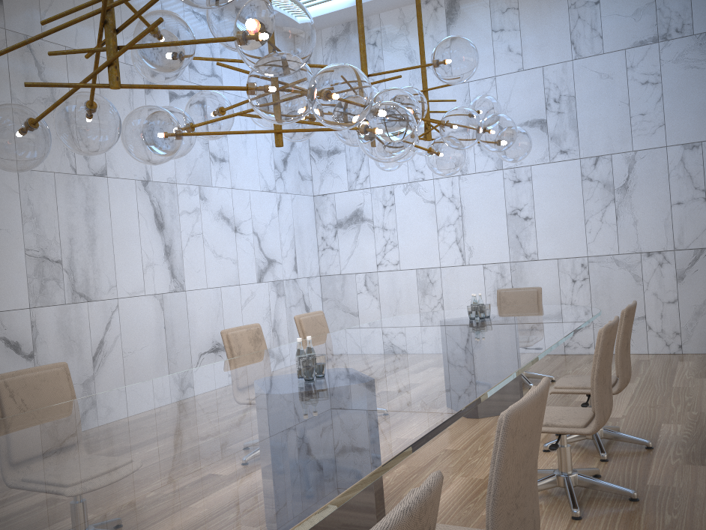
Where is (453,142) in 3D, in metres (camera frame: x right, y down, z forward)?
(0.65, -0.79, 4.32)

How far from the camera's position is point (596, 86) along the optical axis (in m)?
8.31

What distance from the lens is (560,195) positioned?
28.1 feet

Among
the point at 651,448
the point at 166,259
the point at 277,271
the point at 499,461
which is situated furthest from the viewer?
the point at 277,271

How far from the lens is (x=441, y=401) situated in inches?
106

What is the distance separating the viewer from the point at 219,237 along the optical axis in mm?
8328

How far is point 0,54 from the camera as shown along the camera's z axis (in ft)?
7.96

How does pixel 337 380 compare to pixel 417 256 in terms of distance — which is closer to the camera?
pixel 337 380

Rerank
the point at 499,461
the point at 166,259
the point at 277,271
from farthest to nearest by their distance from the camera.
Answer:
the point at 277,271, the point at 166,259, the point at 499,461

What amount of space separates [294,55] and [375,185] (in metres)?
7.61

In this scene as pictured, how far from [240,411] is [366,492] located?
896mm

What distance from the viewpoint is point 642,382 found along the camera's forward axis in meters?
6.57

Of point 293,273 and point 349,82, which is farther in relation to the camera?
point 293,273

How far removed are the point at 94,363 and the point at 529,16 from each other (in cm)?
676

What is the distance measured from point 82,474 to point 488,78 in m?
8.03

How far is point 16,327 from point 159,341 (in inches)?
67.3

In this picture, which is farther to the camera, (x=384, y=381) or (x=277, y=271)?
(x=277, y=271)

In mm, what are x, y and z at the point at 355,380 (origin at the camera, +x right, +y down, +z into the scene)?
(13, 579, 3327)

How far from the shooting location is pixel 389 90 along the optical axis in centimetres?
338

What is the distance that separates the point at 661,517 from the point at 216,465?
2.48 metres

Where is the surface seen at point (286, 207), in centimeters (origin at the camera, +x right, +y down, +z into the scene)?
(-96, -84, 968)

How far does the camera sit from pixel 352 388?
3116 millimetres

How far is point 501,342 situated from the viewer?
4269 millimetres
